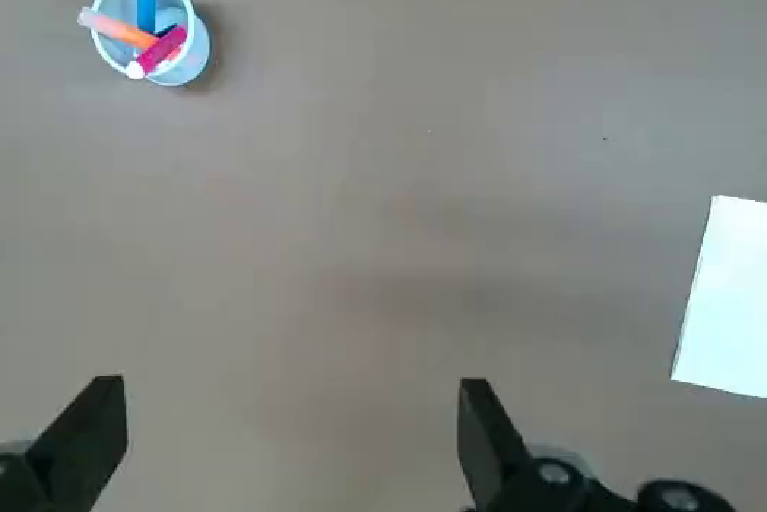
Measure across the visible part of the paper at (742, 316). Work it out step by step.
Real size: about 21.2 cm
Edges: (730, 390), (761, 204)
Size in pixels = sqrt((761 - 730)^2 + (390 - 204)^2) = 189 px
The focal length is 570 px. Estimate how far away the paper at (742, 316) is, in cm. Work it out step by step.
Distance from the camera = focal length * real size / size in pixels = 570 * 21.2 / 189 = 63.9 cm
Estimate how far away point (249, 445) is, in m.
0.636
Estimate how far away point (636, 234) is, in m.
0.613
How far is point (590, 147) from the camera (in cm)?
60.2
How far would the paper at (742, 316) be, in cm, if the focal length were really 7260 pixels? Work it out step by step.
Distance from the camera = focal length * real size / size in pixels = 7260 * 21.2 / 189 = 814.3 cm
